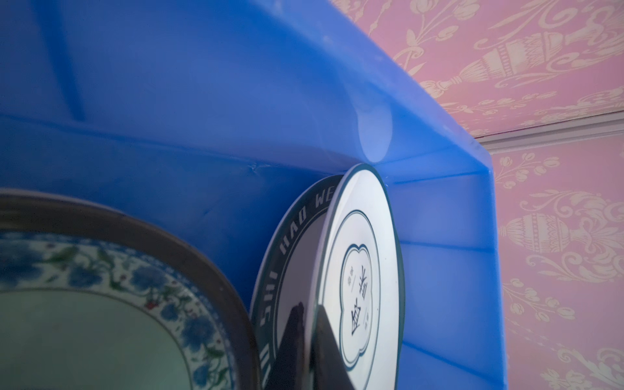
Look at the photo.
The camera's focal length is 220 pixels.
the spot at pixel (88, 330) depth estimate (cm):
7.2
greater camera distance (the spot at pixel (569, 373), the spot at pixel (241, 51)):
spot at pixel (569, 373)
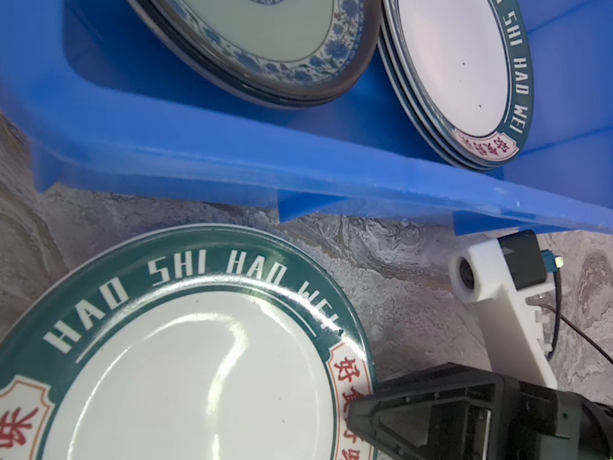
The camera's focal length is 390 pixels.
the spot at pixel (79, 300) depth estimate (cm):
14.6
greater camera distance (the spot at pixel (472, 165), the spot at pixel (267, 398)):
spot at pixel (472, 165)
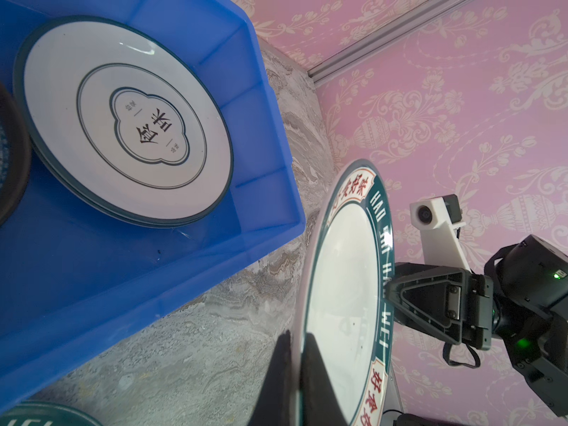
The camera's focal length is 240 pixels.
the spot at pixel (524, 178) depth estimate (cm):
49.6
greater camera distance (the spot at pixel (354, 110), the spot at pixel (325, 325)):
spot at pixel (354, 110)
